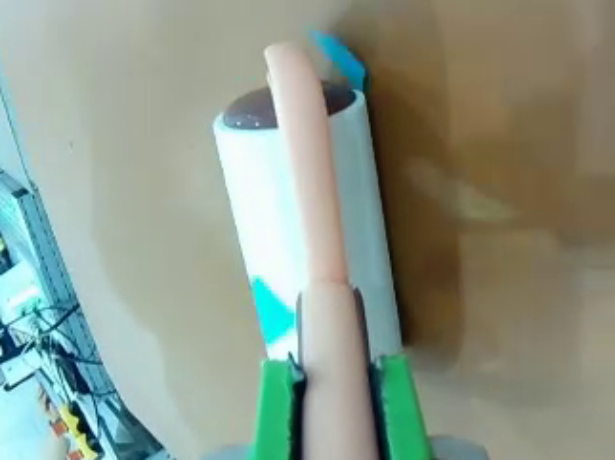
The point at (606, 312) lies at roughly 16.8 centimetres from the camera.
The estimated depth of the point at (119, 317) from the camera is 60.2 centimetres.
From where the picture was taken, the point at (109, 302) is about 60.7 centimetres away.
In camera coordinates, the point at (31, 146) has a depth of 64.6 centimetres.
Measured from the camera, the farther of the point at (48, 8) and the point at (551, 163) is the point at (48, 8).
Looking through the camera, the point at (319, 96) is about 17.5 centimetres away.
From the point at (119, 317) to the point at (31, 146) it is 19.7 centimetres.
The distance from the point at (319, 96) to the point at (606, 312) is 9.3 centimetres.
